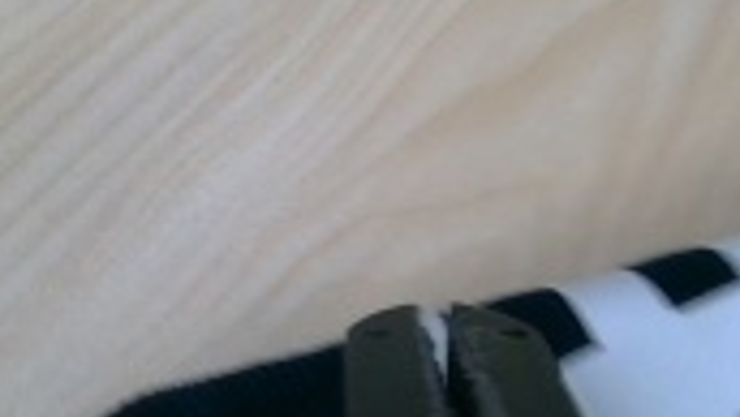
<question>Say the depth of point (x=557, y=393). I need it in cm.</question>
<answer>8.8 cm</answer>
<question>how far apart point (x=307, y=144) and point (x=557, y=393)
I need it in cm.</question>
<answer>8.6 cm</answer>
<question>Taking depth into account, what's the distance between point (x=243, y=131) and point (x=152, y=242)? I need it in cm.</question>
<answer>2.7 cm</answer>
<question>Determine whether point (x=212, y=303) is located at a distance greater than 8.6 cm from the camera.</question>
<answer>yes</answer>
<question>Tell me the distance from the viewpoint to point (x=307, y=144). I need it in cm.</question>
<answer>16.4 cm</answer>
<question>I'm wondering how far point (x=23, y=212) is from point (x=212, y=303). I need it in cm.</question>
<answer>3.3 cm</answer>
